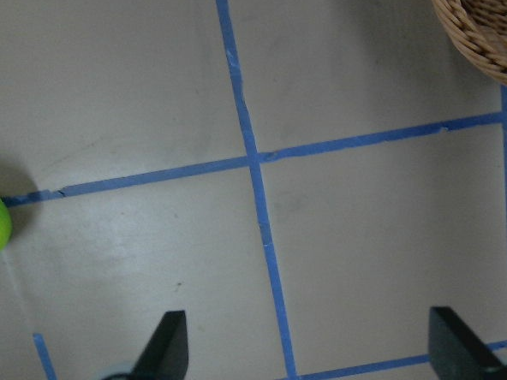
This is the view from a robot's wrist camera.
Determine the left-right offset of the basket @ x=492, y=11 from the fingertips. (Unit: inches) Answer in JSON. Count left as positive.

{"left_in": -6.7}

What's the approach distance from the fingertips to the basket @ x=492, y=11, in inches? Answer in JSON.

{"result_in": 7.6}

